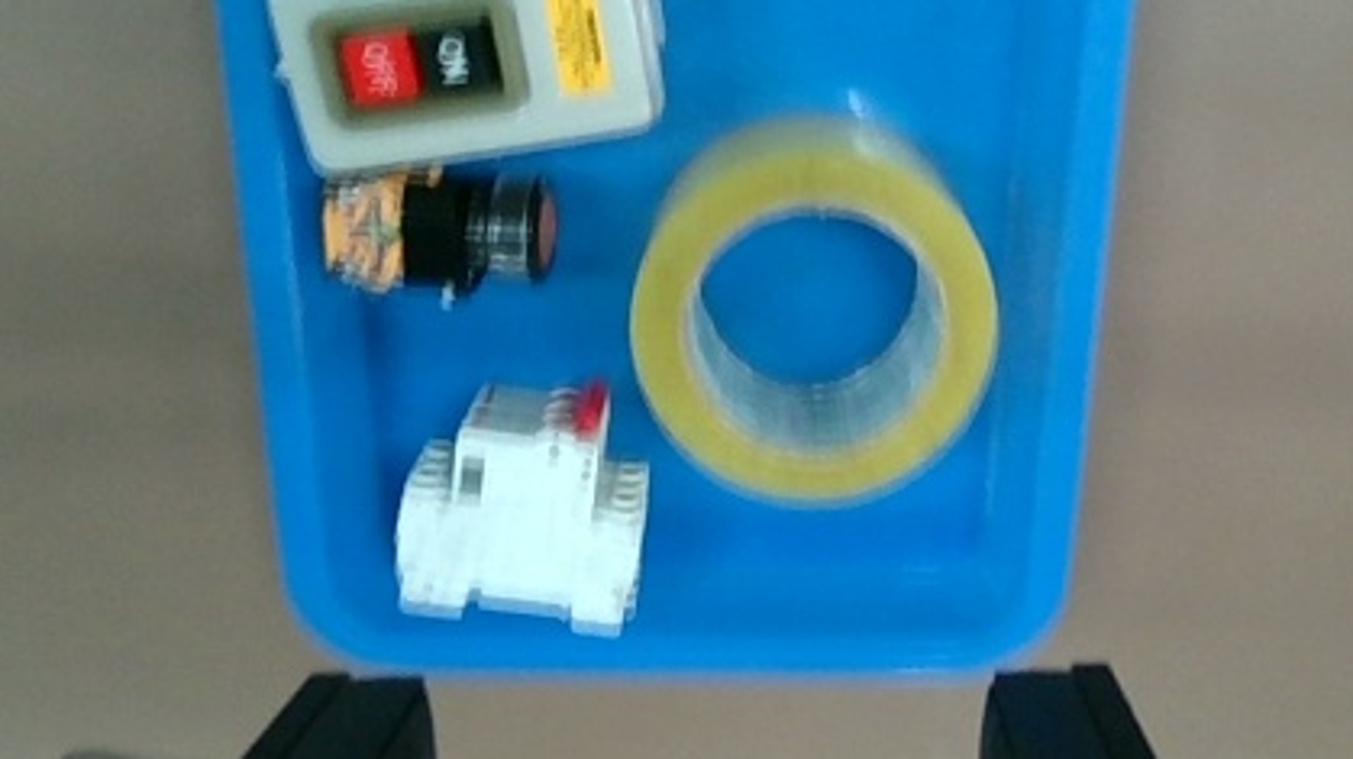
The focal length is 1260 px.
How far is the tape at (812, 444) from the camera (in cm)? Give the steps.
Actual span ≈ 10.7 cm
Edge pixels: (634, 313), (996, 313)
Apparent span = 996 - 634 = 362 px
Depth = focal length * actual span / apparent span = 1260 * 10.7 / 362 = 37.2 cm
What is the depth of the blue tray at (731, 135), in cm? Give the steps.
Actual span ≈ 26.3 cm
Edge pixels: (234, 135), (1118, 135)
Apparent span = 1118 - 234 = 884 px
Depth = focal length * actual span / apparent span = 1260 * 26.3 / 884 = 37.5 cm
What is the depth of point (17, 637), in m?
0.455
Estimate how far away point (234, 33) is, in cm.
35.7
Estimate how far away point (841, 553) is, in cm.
45.5
